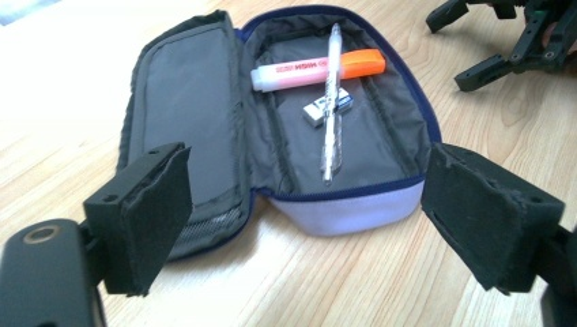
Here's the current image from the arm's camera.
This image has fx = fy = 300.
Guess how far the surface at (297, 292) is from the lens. It's 19.1 centimeters away.
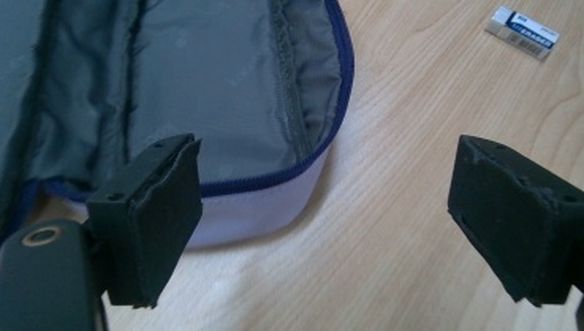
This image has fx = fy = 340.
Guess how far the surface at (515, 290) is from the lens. It's 7.8 centimeters away.
